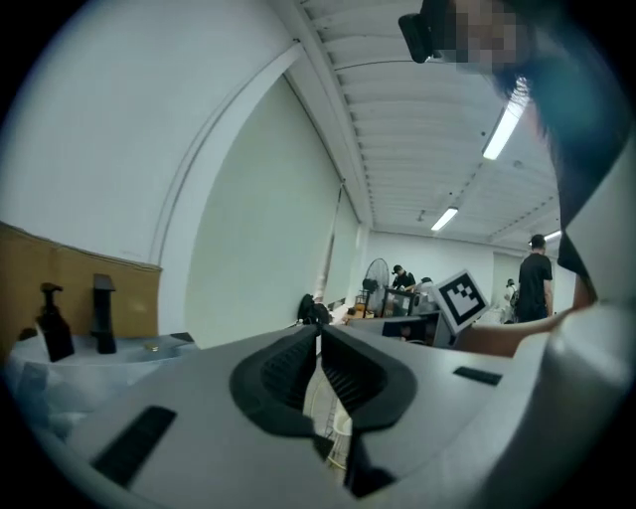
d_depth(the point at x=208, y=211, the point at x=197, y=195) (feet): 0.6
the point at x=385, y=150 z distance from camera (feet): 5.6
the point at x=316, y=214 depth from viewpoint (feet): 5.3
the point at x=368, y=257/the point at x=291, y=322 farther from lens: point at x=368, y=257
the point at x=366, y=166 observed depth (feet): 7.0
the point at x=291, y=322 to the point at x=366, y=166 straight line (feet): 8.0
